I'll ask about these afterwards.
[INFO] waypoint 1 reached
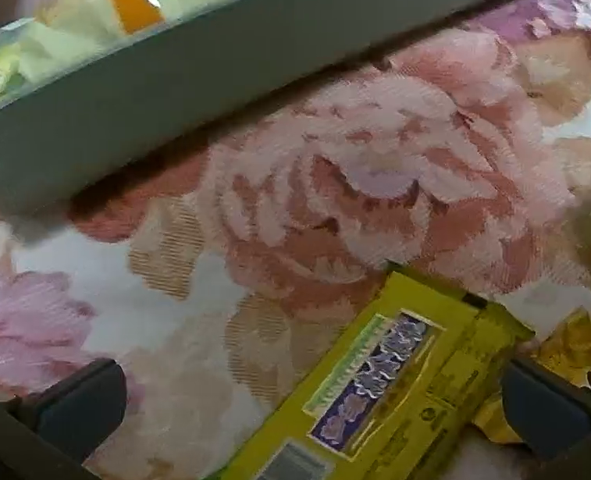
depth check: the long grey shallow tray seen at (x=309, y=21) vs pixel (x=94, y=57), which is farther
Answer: long grey shallow tray seen at (x=309, y=21)
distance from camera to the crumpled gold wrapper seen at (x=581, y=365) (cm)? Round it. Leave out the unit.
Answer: 16
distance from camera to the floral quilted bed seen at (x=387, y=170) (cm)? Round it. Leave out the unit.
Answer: 22
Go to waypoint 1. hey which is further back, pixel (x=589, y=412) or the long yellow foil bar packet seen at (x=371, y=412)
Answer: long yellow foil bar packet seen at (x=371, y=412)
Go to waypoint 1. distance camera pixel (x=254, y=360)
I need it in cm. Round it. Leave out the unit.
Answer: 19
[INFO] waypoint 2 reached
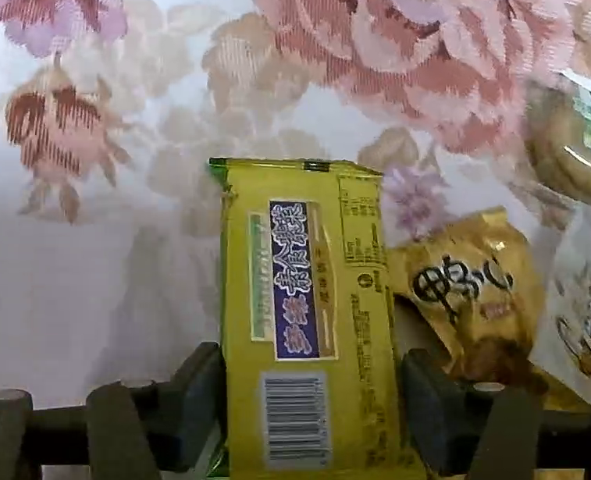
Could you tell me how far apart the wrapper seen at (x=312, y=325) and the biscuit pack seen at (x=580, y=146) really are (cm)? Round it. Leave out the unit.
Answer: 14
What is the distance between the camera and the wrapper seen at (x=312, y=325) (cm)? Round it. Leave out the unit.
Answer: 15
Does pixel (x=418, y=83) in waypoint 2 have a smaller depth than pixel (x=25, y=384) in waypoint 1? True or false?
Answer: False.
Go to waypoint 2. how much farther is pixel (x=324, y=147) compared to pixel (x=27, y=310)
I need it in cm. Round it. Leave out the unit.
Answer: 6
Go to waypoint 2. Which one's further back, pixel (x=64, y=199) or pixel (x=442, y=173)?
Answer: pixel (x=442, y=173)
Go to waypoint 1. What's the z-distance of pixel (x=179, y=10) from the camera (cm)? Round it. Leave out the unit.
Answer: 18
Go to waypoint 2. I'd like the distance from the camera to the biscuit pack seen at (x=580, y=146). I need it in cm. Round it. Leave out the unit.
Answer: 21
